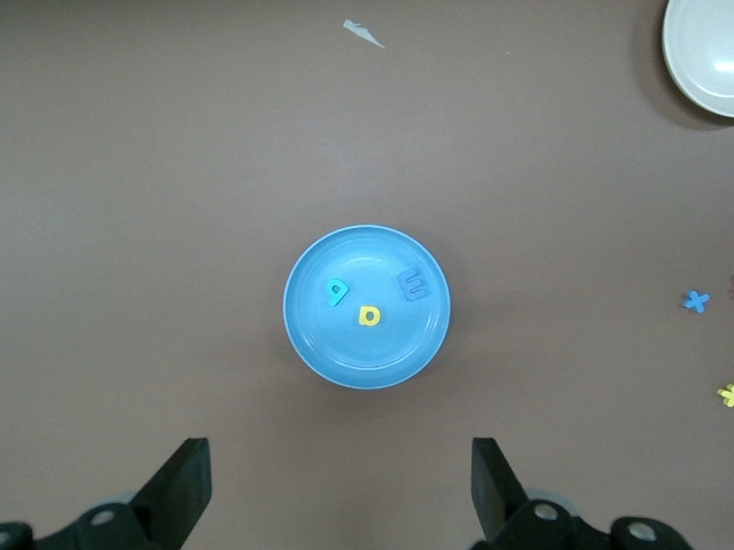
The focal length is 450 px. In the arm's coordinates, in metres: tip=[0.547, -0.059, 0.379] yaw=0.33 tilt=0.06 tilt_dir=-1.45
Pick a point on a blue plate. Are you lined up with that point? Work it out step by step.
Blue plate: pixel (365, 298)
Spot straight below the gripper: (365, 286)
Gap right in the image ~ -0.001 m
Gap up in the image ~ -0.015 m
Image right, in the arm's axes = (cos(yaw), sin(yaw)) = (cos(0.33), sin(0.33)) = (0.946, 0.324)
Image up, in the arm's axes = (-sin(yaw), cos(yaw)) = (-0.324, 0.946)
Move = gap right * image right + gap up * image up = -0.001 * (0.946, 0.324) + (-0.015) * (-0.324, 0.946) = (0.004, -0.015) m
Target = tip + move = (0.547, -0.059) + (0.004, -0.015) = (0.551, -0.074) m
Length of the move = sqrt(0.004**2 + (-0.015)**2) = 0.016 m
Lined up (within 0.02 m)? 0.016 < 0.02, so yes
